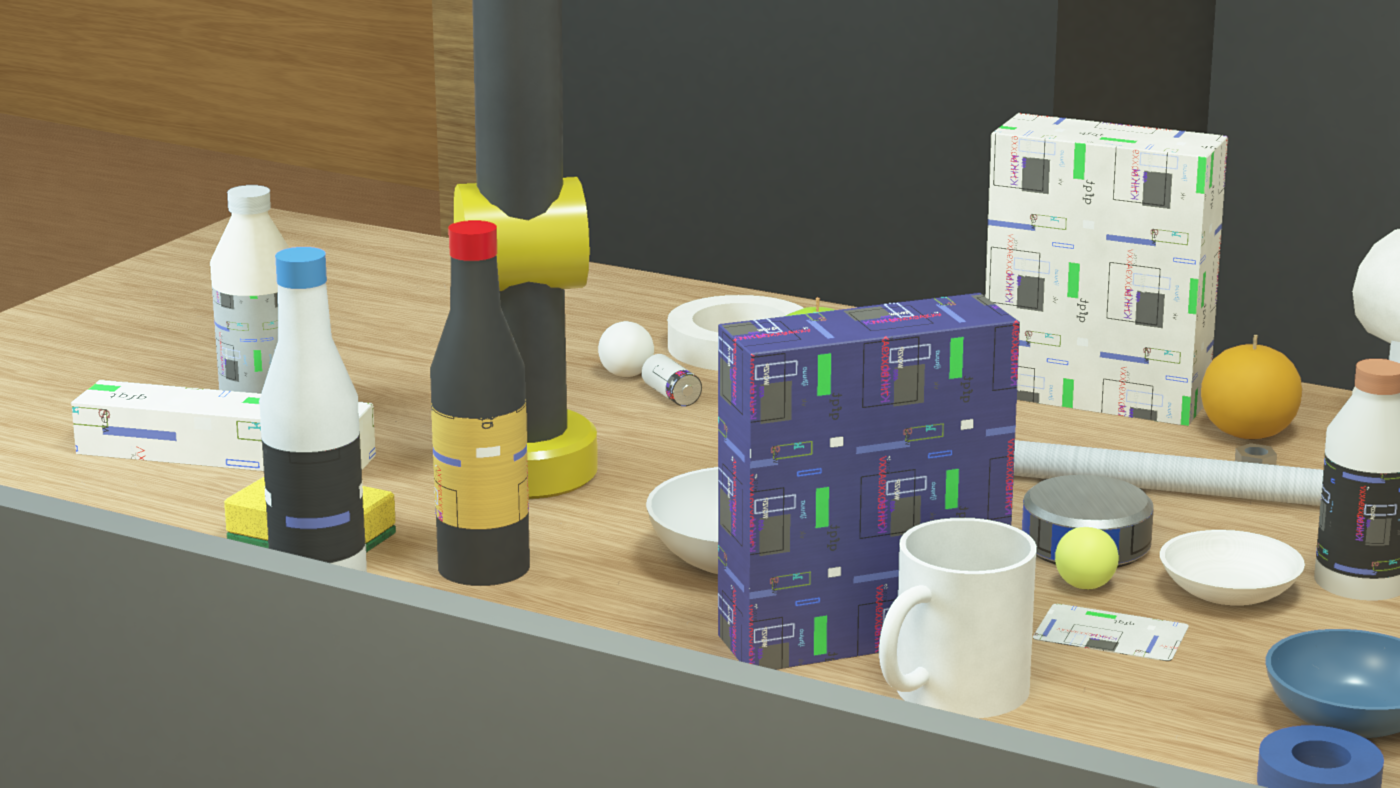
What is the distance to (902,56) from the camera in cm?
264.4

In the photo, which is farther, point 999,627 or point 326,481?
point 326,481

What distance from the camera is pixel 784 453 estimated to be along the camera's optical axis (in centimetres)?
156.0

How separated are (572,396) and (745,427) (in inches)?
19.70

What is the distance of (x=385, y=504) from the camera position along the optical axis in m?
1.780

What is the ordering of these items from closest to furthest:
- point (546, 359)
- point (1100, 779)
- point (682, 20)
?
point (1100, 779), point (546, 359), point (682, 20)

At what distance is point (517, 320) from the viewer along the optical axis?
1824mm

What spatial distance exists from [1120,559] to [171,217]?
4.023m

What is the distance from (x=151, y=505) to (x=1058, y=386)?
67.1 centimetres

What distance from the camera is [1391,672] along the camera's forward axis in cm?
157.0

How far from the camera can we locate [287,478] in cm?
163.7

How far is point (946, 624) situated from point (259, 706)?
0.433 meters

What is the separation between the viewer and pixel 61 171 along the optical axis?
5.817 meters

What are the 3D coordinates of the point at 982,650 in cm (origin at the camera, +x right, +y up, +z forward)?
(16.1, -14.7, 153.5)

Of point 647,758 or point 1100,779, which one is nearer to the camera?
point 1100,779

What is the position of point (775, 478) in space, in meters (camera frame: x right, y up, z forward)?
(0.044, -0.049, 1.563)

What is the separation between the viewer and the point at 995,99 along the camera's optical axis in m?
2.611
